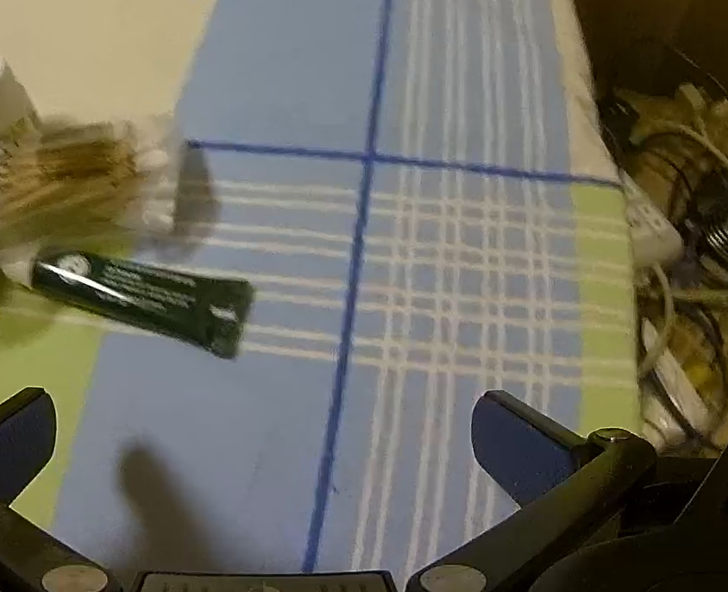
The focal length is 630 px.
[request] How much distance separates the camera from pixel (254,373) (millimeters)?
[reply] 188 millimetres.
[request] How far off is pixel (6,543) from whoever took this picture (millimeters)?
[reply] 60 millimetres.
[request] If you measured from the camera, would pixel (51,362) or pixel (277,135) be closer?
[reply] Pixel (51,362).
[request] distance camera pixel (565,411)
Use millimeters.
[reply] 184 millimetres.
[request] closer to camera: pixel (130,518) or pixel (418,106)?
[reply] Pixel (130,518).
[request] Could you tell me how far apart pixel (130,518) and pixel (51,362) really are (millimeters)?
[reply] 58 millimetres.
